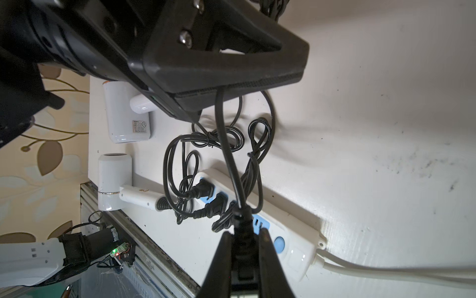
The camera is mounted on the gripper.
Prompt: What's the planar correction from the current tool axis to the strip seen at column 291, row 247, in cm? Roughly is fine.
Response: Right by 6 cm, down by 9 cm

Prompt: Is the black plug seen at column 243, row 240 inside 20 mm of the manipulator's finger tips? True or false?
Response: True

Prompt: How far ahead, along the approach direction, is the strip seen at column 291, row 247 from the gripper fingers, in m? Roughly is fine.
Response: About 0.06 m

